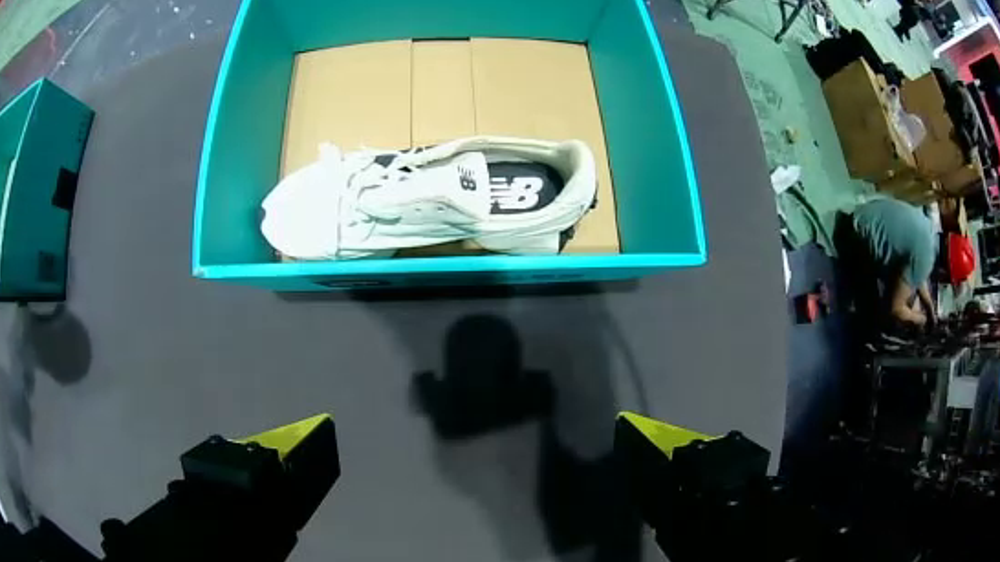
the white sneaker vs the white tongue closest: the white tongue
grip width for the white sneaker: 72 millimetres
